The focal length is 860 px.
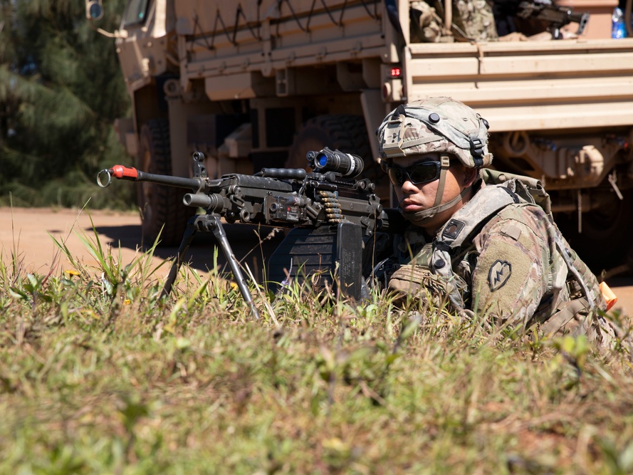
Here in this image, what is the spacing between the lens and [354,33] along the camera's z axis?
18.0ft

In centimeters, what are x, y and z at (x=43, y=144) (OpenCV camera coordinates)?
(-457, -156, 1433)

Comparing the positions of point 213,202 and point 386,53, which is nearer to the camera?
point 213,202

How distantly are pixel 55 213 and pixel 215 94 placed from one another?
19.5ft

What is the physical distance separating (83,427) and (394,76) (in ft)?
11.8

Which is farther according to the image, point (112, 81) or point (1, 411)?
point (112, 81)

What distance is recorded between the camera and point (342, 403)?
199 cm

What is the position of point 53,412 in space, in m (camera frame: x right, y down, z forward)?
(-0.56, 0.37, 1.82)

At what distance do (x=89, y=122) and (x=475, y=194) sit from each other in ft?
37.1

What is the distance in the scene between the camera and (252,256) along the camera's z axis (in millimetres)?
7525

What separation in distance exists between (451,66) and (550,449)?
3.47m

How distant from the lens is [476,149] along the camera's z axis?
3.37 meters

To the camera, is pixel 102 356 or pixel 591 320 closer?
pixel 102 356

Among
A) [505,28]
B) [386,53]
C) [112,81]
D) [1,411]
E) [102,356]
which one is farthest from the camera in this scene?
[112,81]

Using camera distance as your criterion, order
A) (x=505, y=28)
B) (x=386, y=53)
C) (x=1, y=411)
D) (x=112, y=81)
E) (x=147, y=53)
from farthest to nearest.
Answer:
(x=112, y=81)
(x=147, y=53)
(x=505, y=28)
(x=386, y=53)
(x=1, y=411)

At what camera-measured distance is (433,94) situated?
4938 millimetres

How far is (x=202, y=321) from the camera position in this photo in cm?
258

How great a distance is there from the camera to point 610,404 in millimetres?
2049

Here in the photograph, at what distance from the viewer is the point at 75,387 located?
77.0 inches

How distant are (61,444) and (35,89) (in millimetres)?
12911

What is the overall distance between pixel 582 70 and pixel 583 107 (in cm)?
23

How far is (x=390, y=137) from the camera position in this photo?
3.40 metres

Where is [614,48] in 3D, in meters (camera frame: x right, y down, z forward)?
(1.83, -1.16, 5.29)
